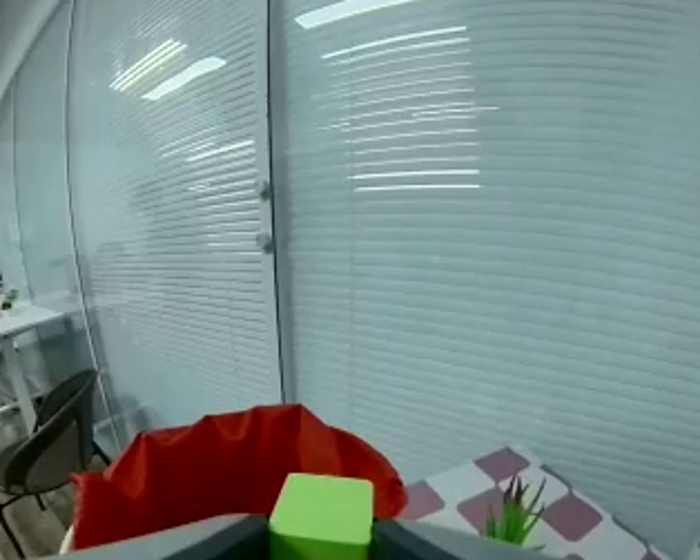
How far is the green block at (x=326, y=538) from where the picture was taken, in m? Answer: Approximately 0.087 metres.
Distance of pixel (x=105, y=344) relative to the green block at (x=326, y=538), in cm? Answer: Just about 142.4 centimetres.
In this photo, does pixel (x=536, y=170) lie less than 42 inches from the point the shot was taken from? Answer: Yes.
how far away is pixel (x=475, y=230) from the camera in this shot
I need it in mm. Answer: Estimated at 526 millimetres.
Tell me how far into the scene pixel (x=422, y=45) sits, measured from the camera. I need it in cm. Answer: Estimated at 52.3 centimetres.
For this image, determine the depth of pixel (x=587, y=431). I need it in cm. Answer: It's roughly 45.5 centimetres from the lens.
